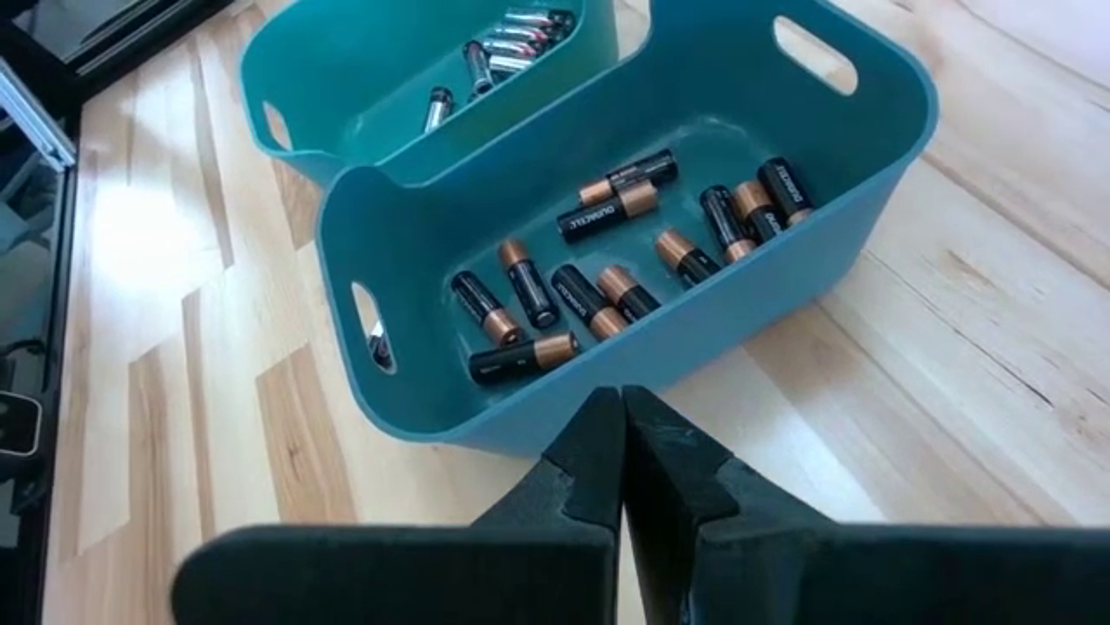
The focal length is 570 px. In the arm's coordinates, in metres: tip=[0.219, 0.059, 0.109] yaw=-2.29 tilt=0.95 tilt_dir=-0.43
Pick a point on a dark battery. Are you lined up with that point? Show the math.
Dark battery: pixel (541, 309)
Where the gripper would land if it went straight down: (708, 523)
Error right in the image ~ -0.058 m
Error up in the image ~ 0.092 m
Image right, in the arm's axes = (cos(yaw), sin(yaw)) = (cos(-2.29), sin(-2.29)) = (-0.659, -0.752)
Image up, in the arm's axes = (-sin(yaw), cos(yaw)) = (0.752, -0.659)
Move = error right * image right + error up * image up = -0.058 * (-0.659, -0.752) + 0.092 * (0.752, -0.659) = (0.107, -0.017) m
Goal = tip + move = (0.219, 0.059) + (0.107, -0.017) = (0.326, 0.042) m
Length of the move = sqrt(0.107**2 + (-0.017)**2) = 0.108 m
Lined up (within 0.02 m)? 0.108 >= 0.02, so no
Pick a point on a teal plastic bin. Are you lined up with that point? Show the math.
Teal plastic bin: pixel (711, 96)
Where the gripper would land if it went straight down: (708, 523)
Error right in the image ~ 0.030 m
Error up in the image ~ 0.192 m
Image right, in the arm's axes = (cos(yaw), sin(yaw)) = (cos(-2.29), sin(-2.29)) = (-0.659, -0.752)
Image up, in the arm's axes = (-sin(yaw), cos(yaw)) = (0.752, -0.659)
Move = error right * image right + error up * image up = 0.030 * (-0.659, -0.752) + 0.192 * (0.752, -0.659) = (0.125, -0.149) m
Goal = tip + move = (0.219, 0.059) + (0.125, -0.149) = (0.344, -0.090) m
Length of the move = sqrt(0.125**2 + (-0.149)**2) = 0.194 m
Lined up (within 0.02 m)? 0.194 >= 0.02, so no
